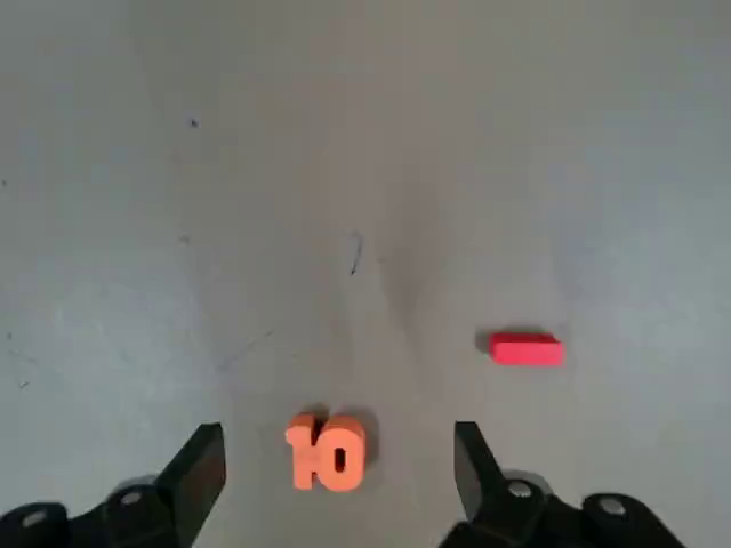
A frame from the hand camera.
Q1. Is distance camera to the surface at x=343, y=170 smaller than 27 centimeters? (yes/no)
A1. yes

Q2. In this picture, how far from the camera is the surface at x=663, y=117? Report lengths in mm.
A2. 193 millimeters

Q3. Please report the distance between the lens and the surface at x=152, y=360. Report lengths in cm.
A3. 23.5 centimeters

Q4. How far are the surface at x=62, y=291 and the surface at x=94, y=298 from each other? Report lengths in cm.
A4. 1.8 centimeters

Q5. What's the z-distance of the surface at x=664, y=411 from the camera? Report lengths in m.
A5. 0.221 meters

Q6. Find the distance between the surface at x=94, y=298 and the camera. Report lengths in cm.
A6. 23.0 centimeters

